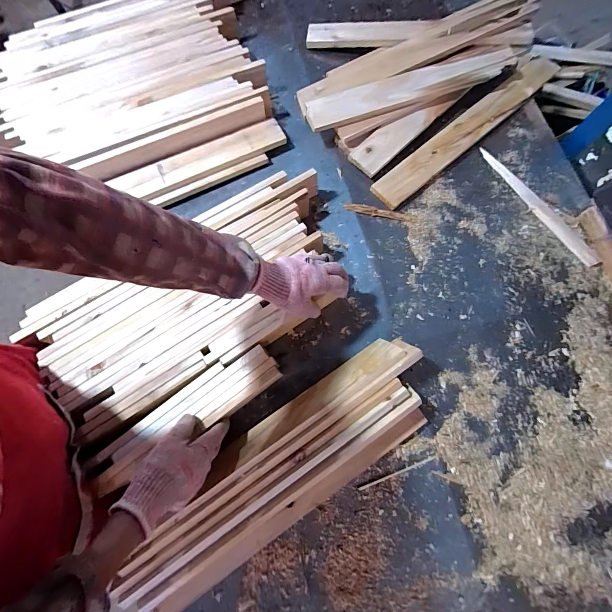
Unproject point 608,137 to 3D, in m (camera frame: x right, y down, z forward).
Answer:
(0.570, -0.317, 0.580)

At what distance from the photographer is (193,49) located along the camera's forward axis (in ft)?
2.205

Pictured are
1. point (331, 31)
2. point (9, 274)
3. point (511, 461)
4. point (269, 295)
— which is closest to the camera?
point (269, 295)

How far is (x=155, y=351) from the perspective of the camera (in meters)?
0.505

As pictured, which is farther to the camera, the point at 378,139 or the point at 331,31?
the point at 331,31

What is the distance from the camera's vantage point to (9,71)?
2.125 feet

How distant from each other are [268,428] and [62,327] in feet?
1.244

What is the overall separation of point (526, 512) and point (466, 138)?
28.06 inches

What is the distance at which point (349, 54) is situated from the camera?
0.719m

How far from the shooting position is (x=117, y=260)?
0.282 metres

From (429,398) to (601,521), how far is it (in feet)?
1.053

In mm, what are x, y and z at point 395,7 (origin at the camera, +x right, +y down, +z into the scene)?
(222, -743, 767)

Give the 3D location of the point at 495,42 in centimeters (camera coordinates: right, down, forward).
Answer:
(40.9, -56.9, 66.6)

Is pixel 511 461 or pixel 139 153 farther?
pixel 139 153

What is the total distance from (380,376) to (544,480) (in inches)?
13.00

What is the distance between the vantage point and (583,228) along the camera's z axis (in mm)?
610

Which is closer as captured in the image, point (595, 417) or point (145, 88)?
point (595, 417)

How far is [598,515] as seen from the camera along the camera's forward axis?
1.636 feet

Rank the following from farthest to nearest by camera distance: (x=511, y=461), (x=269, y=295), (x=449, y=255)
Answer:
(x=449, y=255), (x=511, y=461), (x=269, y=295)

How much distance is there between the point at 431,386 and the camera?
550mm

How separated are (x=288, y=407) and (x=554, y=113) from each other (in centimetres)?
122.2

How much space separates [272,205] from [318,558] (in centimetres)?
59.8

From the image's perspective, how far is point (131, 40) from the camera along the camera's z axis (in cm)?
68.0
